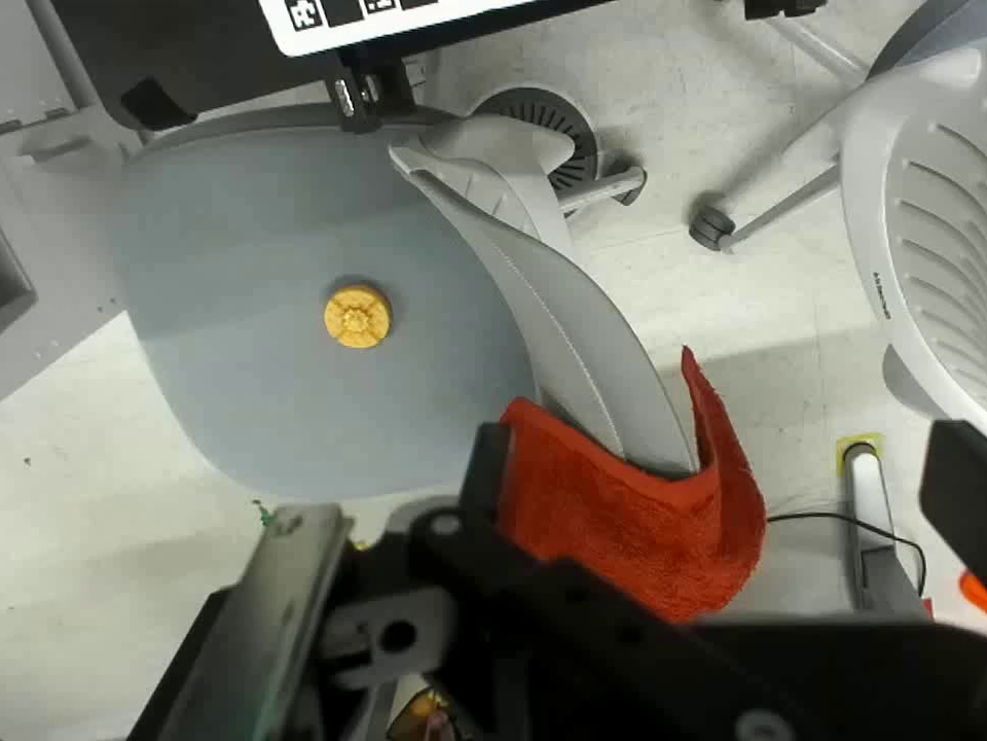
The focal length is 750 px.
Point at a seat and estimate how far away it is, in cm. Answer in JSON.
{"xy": [478, 163], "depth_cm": 70.2}
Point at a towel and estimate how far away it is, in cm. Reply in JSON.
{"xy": [660, 533], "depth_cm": 44.6}
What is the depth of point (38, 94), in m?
0.936
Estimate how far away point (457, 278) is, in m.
0.843
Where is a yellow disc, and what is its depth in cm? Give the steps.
Position in the image: (359, 307)
Endpoints: (324, 316), (390, 316)
Apparent span = 390 - 324 = 66 px
Actual span: about 7.1 cm
Depth = focal length * actual span / apparent span = 750 * 7.1 / 66 = 80.7 cm
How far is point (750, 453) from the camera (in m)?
1.479
